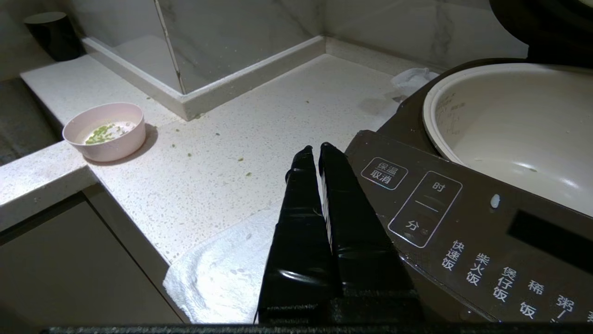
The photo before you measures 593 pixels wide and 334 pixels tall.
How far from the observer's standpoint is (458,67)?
0.35m

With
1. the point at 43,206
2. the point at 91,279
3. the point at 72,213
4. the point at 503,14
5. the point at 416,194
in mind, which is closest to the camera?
the point at 416,194

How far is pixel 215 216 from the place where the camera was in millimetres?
406

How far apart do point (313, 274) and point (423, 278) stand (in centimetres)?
8.3

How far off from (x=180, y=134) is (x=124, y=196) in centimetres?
15.4

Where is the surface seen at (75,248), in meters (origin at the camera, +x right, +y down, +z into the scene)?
(-0.418, 0.153, 0.557)

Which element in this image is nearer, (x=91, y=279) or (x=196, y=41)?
(x=196, y=41)

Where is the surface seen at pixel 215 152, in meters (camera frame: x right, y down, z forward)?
(-0.139, -0.025, 0.505)

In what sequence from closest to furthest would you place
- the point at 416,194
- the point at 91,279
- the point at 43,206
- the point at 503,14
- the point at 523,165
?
the point at 416,194
the point at 503,14
the point at 523,165
the point at 43,206
the point at 91,279

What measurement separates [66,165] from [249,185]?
0.31m

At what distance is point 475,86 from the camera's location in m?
0.33

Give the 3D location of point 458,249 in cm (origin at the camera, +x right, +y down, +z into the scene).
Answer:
(7.4, 3.8, 13.7)

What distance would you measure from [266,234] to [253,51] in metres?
0.43

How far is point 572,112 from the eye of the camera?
12.71 inches

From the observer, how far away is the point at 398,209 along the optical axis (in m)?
0.15

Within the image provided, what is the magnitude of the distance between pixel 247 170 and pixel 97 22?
53.7 centimetres

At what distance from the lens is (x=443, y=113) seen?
0.31 m

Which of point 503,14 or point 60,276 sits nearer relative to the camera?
point 503,14

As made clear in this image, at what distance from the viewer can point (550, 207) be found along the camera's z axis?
14.5cm

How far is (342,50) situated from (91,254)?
28.71 inches

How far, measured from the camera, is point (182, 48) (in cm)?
51.9

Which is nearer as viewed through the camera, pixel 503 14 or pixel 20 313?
pixel 503 14

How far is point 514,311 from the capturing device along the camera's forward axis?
0.12m
